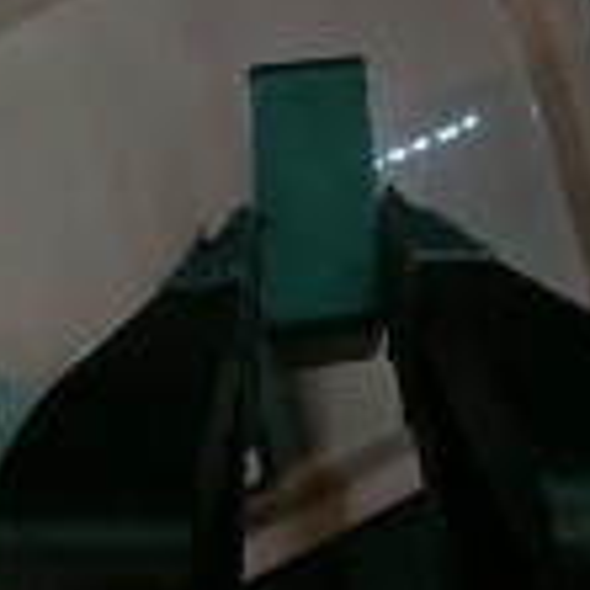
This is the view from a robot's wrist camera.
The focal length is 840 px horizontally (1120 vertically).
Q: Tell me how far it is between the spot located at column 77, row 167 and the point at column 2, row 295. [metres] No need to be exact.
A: 0.03 m
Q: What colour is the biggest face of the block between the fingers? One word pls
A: Green
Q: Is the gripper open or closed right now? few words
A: Closed on a block
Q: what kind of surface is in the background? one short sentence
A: It's a pale, shiny surface with brown strips and a reflection of lights.
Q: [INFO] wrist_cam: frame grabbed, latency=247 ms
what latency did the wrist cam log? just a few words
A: 247 ms
